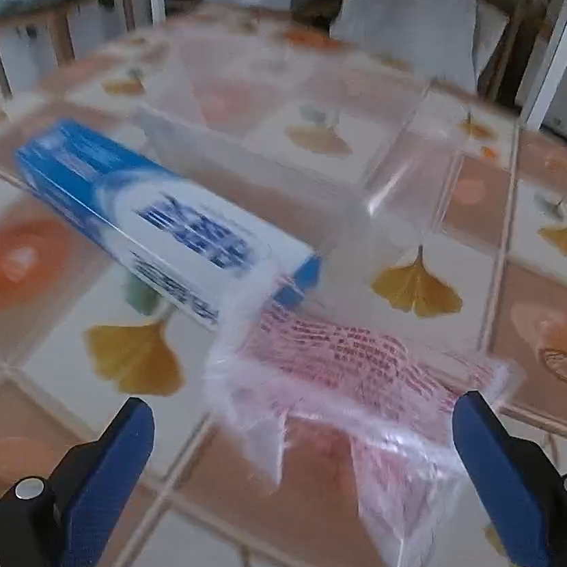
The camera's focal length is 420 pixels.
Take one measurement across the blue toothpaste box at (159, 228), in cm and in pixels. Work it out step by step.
Actual size ~ 5.4 cm
Edge pixels: (135, 274), (187, 178)
Size in the image = sqrt((187 - 135)**2 + (274 - 178)**2) = 109 px
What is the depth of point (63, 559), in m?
0.06
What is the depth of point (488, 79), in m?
1.25
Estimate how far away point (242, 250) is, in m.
0.18
